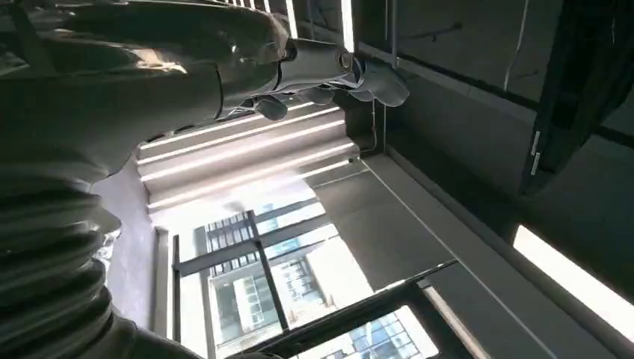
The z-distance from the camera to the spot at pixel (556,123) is 635mm.
